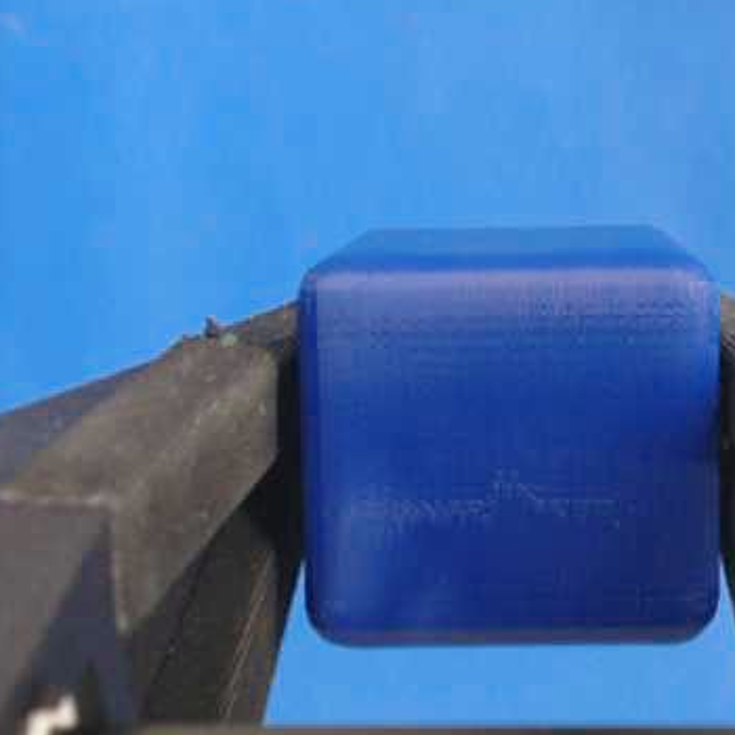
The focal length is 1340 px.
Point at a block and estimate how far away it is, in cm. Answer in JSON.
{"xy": [509, 435], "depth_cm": 12.9}
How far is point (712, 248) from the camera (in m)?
0.355
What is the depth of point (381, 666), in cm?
34.8
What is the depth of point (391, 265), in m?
0.131
